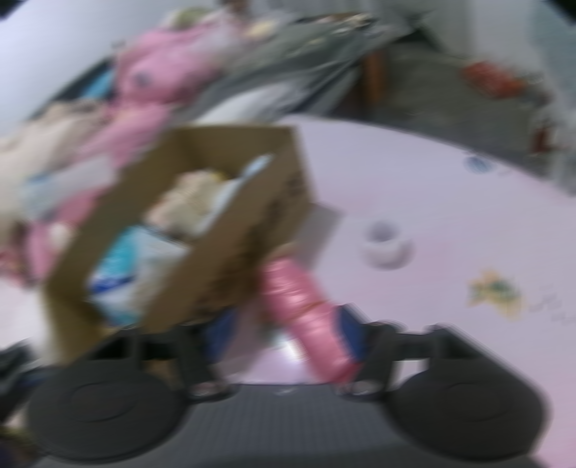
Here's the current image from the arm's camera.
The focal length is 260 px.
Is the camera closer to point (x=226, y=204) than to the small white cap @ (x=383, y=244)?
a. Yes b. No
a.
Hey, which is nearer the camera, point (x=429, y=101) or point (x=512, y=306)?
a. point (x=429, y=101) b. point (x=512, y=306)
b.
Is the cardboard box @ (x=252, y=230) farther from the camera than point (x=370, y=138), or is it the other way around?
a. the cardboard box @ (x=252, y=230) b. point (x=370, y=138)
b.
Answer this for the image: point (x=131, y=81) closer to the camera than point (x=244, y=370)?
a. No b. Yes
a.
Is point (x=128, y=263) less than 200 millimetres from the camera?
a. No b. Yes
a.
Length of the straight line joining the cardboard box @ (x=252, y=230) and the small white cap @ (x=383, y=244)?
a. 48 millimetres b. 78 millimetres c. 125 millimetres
c.
